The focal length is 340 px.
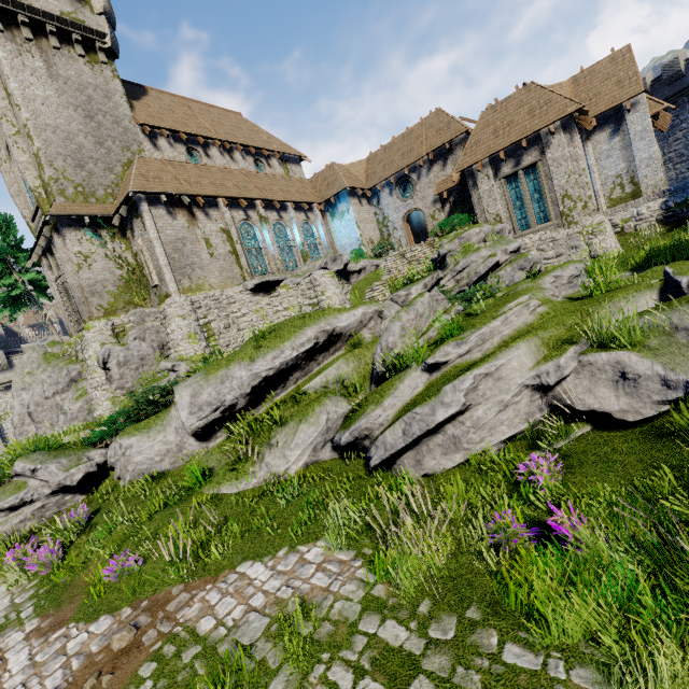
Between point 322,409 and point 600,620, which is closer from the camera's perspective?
point 600,620

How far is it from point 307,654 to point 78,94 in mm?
28452

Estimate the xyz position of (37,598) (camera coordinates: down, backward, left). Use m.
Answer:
(5.19, -7.05, 6.29)

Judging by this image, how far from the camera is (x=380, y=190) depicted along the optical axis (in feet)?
94.0

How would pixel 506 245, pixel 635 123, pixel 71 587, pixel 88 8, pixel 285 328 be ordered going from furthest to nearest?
1. pixel 88 8
2. pixel 635 123
3. pixel 506 245
4. pixel 285 328
5. pixel 71 587

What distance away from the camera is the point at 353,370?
417 inches

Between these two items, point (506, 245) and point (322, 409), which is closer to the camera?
point (322, 409)

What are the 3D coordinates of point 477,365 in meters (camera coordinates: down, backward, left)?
(0.40, -6.49, -2.50)

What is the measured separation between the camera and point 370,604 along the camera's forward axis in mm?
4426

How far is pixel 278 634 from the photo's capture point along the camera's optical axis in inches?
174

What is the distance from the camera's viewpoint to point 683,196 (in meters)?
16.7

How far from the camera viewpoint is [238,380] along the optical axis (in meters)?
10.1

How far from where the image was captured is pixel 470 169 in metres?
21.9

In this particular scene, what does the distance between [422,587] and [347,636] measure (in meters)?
1.12

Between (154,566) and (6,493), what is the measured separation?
652cm

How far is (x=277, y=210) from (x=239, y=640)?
25820mm

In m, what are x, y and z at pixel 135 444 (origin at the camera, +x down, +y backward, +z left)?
(3.02, -10.45, 6.35)

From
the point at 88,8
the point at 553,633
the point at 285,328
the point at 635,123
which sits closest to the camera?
the point at 553,633

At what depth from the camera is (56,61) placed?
1945 centimetres

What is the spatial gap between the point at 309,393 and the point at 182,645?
5.94m

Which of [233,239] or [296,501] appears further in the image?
[233,239]

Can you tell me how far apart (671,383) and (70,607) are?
10733mm

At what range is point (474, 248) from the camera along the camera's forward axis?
702 inches
